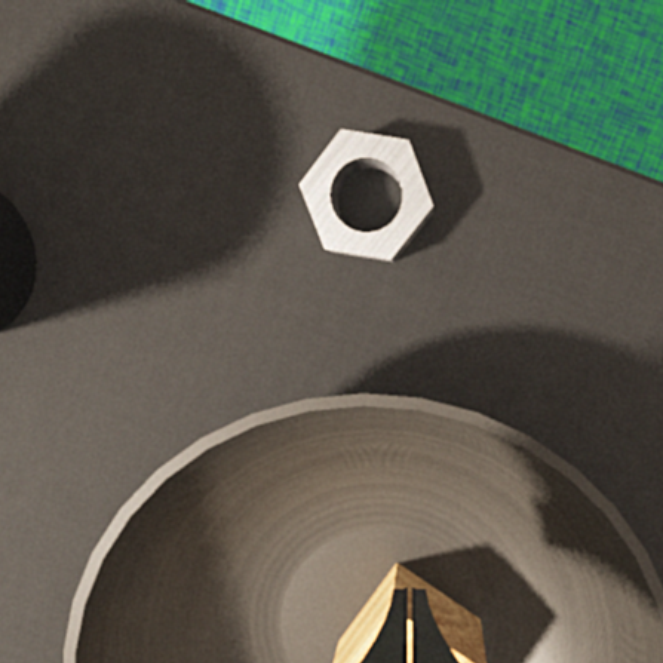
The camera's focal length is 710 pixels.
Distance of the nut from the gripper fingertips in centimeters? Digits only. 12.1
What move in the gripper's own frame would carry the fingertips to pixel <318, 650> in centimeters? 3.0 left, 4.0 down, 5.5 forward
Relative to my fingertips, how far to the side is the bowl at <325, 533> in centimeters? 2.6 left
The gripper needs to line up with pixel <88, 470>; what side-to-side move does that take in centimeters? 10.2 left
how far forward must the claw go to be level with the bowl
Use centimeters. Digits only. 5.6
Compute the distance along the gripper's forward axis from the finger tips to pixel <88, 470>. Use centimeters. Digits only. 6.4
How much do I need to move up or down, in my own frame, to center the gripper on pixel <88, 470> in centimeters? 1.8 up
